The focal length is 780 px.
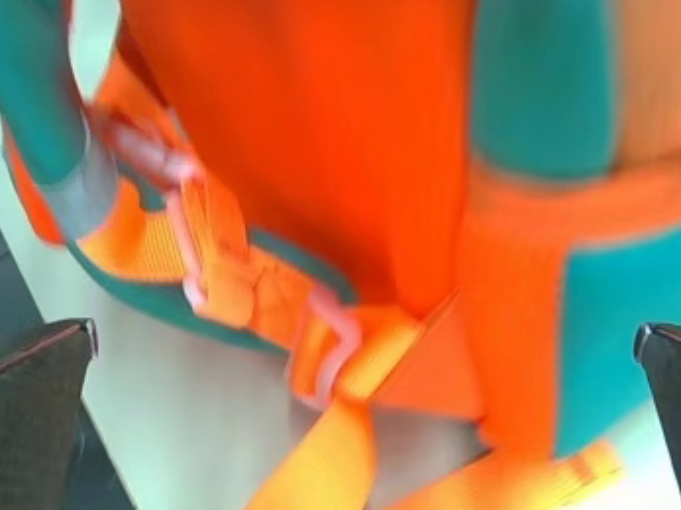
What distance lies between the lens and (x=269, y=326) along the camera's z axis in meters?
0.210

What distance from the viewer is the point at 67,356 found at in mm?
94

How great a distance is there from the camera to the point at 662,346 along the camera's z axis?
100 millimetres

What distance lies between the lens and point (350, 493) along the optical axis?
0.193 metres

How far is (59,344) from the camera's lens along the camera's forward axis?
9.2 centimetres

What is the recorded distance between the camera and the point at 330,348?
19.6cm

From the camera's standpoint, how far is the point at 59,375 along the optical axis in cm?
9.2

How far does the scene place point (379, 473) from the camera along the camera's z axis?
0.714 ft

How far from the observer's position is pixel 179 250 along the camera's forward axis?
0.681 feet
